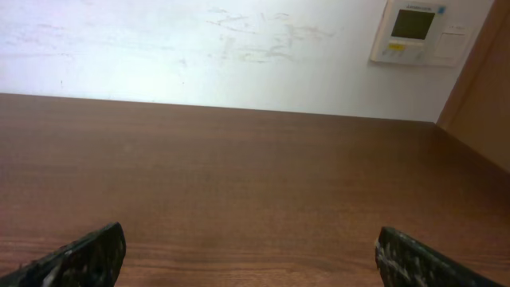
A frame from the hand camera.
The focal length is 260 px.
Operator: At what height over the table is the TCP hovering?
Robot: approximately 17.3 centimeters
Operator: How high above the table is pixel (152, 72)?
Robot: approximately 7.0 centimeters
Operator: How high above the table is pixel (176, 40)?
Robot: approximately 14.3 centimeters
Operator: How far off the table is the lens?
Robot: approximately 25.0 centimeters
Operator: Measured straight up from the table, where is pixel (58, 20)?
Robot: approximately 16.1 centimeters
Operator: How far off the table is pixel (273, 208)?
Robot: approximately 0.0 centimeters
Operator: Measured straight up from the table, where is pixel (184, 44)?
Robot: approximately 13.7 centimeters
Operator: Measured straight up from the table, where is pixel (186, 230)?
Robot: approximately 0.0 centimeters
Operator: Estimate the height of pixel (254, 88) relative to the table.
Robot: approximately 5.1 centimeters
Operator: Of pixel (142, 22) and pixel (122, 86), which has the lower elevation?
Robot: pixel (122, 86)
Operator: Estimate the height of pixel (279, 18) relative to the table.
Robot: approximately 20.7 centimeters
